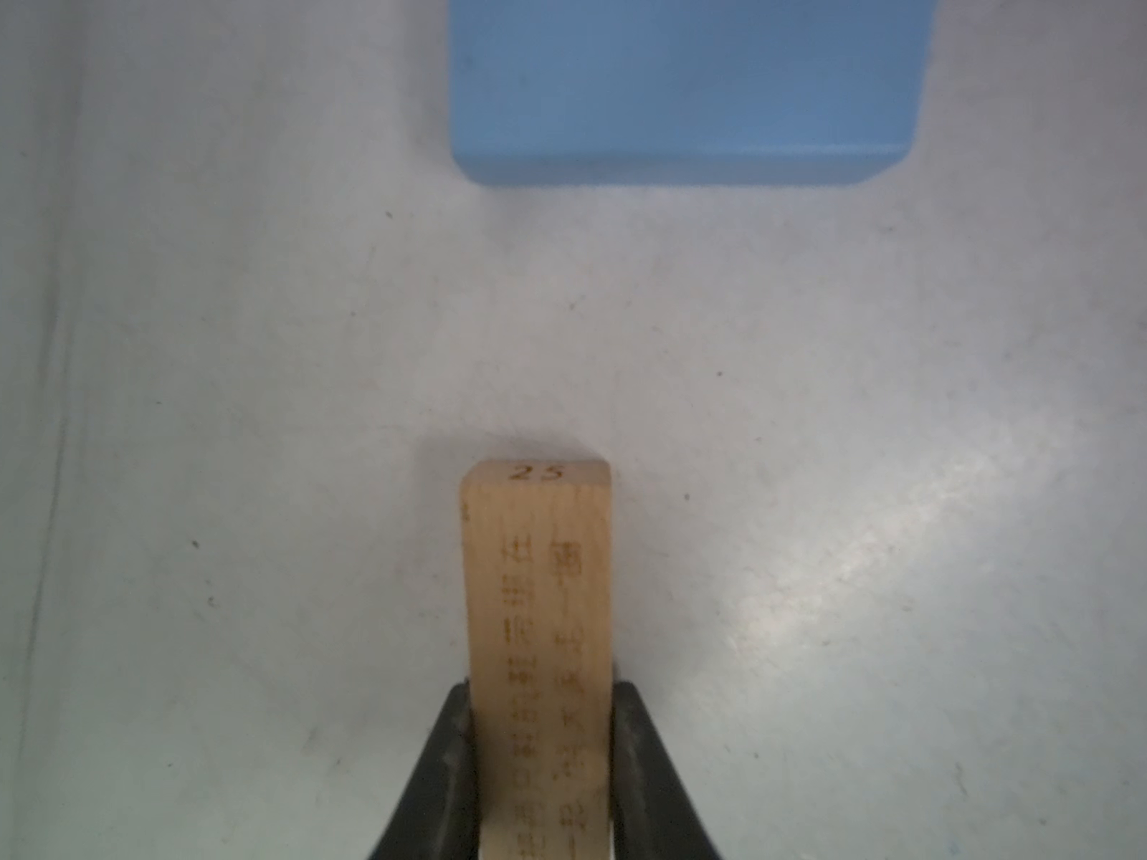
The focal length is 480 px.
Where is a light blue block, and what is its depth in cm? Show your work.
Position in the image: (687, 90)
Edges: (449, 93), (920, 93)
Size in the image = 920 - 449 = 471 px
Real size ≈ 5.8 cm
Depth = focal length · real size / size in the image = 480 · 5.8 / 471 = 5.9 cm
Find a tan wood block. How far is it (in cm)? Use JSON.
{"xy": [538, 581], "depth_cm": 7.5}
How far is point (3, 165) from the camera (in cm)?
8.4
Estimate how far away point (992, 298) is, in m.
0.072
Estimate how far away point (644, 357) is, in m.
0.079
